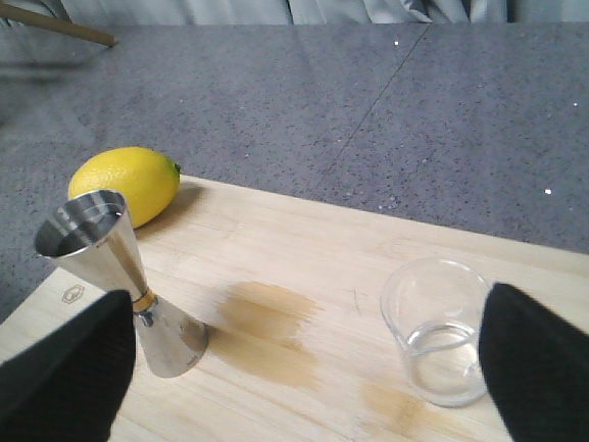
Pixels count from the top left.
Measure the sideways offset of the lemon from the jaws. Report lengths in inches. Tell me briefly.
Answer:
Just about 5.2 inches left.
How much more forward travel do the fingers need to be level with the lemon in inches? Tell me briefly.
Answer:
10.5 inches more.
